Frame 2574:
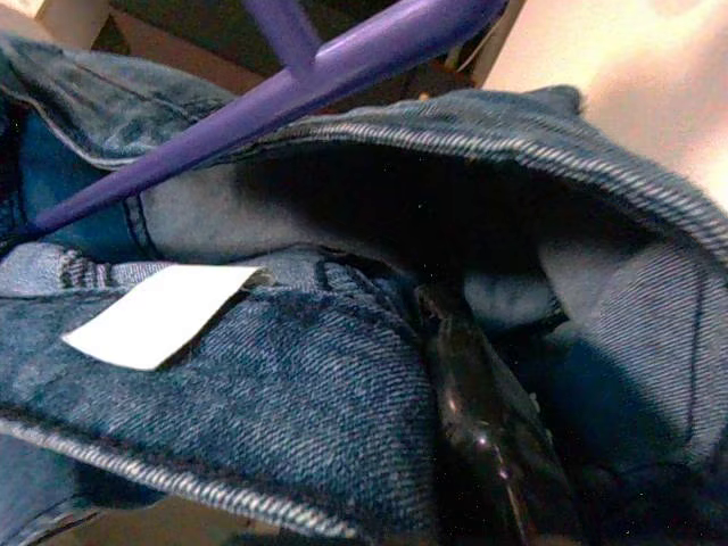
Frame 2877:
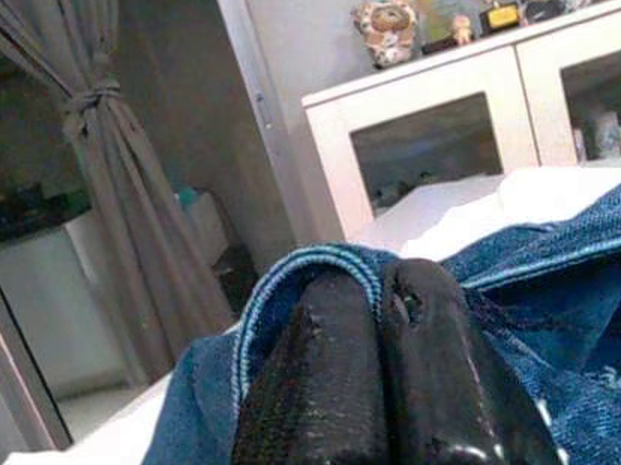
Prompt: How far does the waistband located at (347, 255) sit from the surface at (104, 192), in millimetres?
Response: 1316 millimetres

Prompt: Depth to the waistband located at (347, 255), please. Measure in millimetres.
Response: 89 millimetres

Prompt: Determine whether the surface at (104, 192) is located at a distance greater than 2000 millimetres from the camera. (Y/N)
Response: N

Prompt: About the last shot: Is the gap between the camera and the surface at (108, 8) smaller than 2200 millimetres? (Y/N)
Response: Y

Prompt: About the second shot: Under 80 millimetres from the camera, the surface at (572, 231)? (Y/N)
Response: N

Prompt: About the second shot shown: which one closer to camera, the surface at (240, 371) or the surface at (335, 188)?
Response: the surface at (240, 371)

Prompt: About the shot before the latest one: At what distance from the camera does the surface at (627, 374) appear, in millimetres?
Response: 79 millimetres

